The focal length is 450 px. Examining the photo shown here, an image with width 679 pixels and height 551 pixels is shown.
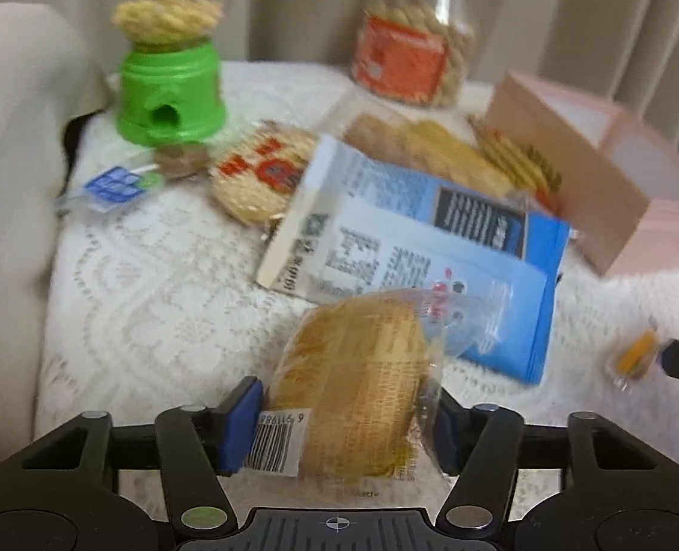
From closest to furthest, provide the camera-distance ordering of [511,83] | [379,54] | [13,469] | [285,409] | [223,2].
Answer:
1. [13,469]
2. [285,409]
3. [223,2]
4. [511,83]
5. [379,54]

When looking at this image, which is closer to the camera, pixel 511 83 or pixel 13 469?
pixel 13 469

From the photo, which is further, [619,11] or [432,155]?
[619,11]

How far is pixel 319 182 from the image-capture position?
0.239 m

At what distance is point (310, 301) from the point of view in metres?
0.229

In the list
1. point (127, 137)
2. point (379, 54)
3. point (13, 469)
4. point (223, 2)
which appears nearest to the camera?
point (13, 469)

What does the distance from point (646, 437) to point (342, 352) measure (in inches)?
7.81

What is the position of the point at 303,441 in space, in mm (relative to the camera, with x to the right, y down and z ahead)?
(-10, 47, 122)

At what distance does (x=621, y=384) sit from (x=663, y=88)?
0.544 metres

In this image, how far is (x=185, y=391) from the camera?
0.187 m

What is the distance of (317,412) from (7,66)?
0.742 feet

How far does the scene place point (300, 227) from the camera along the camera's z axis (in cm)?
23.3

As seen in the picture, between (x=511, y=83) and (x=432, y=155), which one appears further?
(x=511, y=83)

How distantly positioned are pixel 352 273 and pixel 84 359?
13.7 centimetres

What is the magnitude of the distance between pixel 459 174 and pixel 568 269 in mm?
108

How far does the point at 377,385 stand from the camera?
0.130 meters

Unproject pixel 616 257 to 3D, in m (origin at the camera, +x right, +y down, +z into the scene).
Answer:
(0.191, -0.013, 0.271)

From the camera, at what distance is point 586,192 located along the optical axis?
284 mm

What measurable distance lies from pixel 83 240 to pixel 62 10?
284 millimetres

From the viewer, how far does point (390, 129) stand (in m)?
0.283

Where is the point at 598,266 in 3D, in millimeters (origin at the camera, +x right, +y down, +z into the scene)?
(182, -7, 281)

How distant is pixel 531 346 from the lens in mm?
207

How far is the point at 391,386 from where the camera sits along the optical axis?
13.0cm
